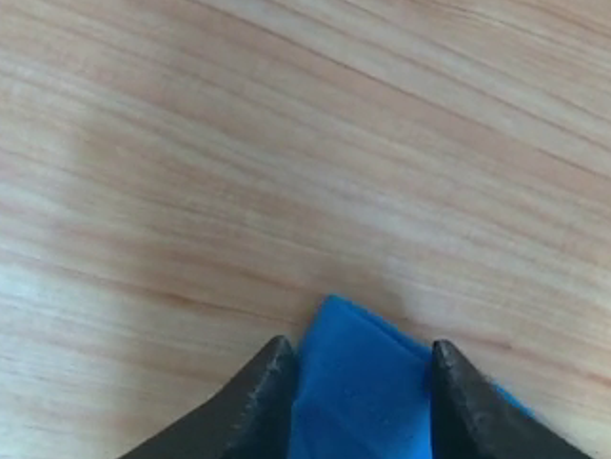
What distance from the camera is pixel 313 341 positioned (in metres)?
0.152

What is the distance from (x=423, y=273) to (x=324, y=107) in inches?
1.60

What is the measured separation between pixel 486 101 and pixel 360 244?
4.0 centimetres

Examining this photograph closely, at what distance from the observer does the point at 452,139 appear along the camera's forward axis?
15.5cm

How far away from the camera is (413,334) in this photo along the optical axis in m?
0.159

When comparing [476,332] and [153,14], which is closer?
[153,14]

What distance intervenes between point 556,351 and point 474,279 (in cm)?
2.8

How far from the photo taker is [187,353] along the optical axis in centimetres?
14.9

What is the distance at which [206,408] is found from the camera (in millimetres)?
107

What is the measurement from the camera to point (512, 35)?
6.09 inches

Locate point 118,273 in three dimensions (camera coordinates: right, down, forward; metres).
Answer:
(-0.035, 0.008, 0.144)

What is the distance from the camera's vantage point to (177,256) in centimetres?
14.6

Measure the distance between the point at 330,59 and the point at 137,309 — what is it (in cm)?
6.1

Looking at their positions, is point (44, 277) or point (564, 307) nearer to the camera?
point (44, 277)

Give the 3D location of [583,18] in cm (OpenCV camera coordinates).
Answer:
(6.0, -4.6, 15.8)

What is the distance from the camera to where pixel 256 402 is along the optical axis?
108mm

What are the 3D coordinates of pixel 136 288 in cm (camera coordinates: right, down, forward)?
(-3.2, 1.1, 14.5)

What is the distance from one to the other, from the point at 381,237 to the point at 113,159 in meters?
0.055

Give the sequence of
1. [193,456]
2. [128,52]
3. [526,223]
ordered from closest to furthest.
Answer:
[193,456] < [128,52] < [526,223]

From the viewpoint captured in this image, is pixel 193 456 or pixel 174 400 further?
pixel 174 400

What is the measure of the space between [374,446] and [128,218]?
0.224ft

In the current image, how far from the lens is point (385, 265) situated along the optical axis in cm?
15.5

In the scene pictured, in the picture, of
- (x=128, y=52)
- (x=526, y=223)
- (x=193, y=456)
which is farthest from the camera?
(x=526, y=223)
